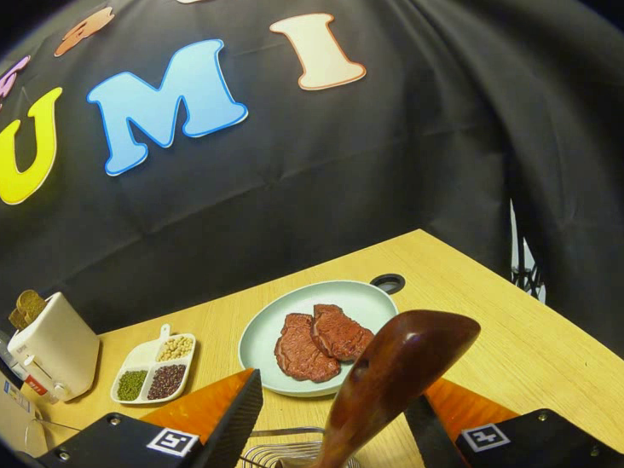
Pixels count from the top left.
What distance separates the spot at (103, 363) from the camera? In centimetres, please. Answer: The camera is 36.0 centimetres from the spot at (103, 363).
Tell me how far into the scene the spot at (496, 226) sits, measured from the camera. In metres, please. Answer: Roughly 0.581 metres from the viewpoint.
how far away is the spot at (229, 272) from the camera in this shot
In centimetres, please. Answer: It's about 59.3 centimetres away.
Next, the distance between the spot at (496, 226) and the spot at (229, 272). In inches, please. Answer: That's roughly 25.7 inches.
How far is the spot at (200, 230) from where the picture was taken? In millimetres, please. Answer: Depth: 561 millimetres.
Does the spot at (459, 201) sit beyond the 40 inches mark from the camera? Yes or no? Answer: No.
